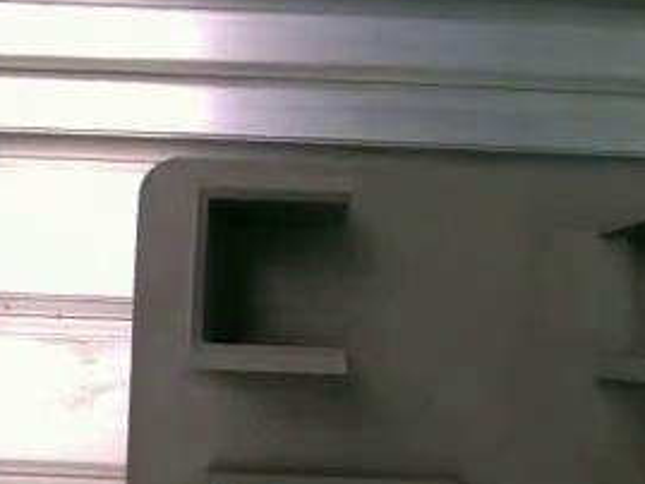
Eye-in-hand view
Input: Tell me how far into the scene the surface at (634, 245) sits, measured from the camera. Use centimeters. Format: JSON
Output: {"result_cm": 22.5}
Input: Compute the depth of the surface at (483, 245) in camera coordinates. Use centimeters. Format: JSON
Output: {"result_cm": 22.5}
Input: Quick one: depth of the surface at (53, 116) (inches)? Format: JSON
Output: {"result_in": 9.0}
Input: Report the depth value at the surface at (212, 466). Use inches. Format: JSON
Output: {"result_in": 8.5}
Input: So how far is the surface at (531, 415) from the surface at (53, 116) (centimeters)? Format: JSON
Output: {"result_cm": 13.4}
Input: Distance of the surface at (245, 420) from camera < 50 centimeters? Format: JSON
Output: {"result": true}
